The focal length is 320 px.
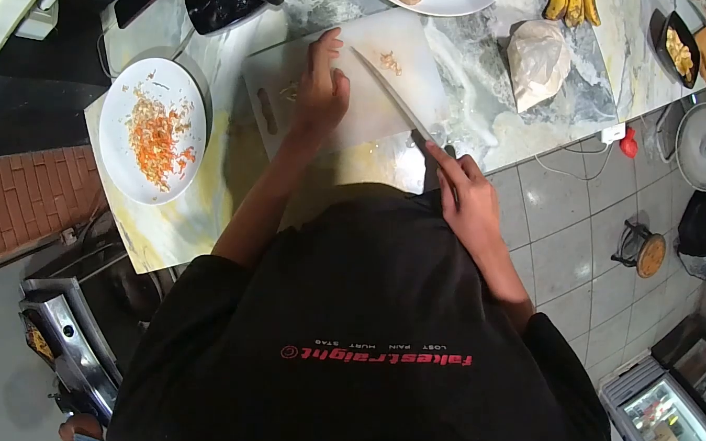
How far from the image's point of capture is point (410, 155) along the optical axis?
19.24 inches

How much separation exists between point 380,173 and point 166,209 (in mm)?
406

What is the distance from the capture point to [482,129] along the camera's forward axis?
469 mm

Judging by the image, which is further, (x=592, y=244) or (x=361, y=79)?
(x=592, y=244)

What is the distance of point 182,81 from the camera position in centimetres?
45.6

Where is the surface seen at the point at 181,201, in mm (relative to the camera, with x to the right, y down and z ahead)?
(-314, -28, 532)

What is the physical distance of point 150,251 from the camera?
22.64 inches

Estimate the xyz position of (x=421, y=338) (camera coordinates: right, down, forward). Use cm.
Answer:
(5.4, 9.4, 23.8)

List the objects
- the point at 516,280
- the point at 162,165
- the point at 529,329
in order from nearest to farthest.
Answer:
the point at 529,329
the point at 516,280
the point at 162,165

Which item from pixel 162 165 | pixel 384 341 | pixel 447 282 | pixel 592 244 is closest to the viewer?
pixel 384 341

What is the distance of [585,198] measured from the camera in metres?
1.372

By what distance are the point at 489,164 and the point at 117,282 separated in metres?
1.885

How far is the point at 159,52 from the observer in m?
0.454

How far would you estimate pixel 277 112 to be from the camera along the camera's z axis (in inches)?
18.57

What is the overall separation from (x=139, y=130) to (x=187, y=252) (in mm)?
252

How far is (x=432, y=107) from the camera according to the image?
0.457 meters

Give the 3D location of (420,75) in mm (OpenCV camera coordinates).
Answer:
(105, -217, 446)

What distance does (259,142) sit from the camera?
49.0cm

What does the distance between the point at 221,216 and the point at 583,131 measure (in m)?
0.670

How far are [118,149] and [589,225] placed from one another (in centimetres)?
199.6

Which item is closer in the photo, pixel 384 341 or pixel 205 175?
pixel 384 341

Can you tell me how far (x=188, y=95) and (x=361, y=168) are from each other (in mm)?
322

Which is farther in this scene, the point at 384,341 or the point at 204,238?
the point at 204,238
